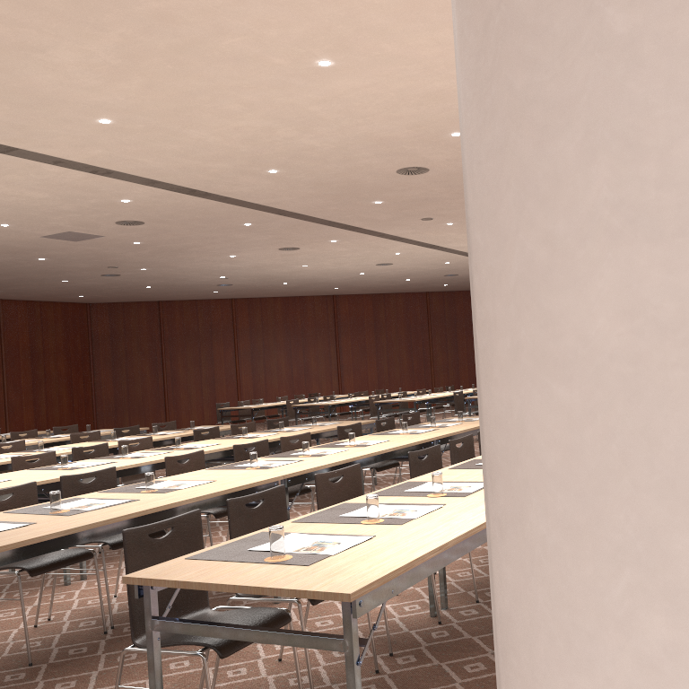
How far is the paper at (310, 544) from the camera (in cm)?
311.7
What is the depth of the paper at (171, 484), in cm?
515.2
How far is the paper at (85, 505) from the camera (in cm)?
454.9
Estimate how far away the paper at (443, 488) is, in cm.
429.9
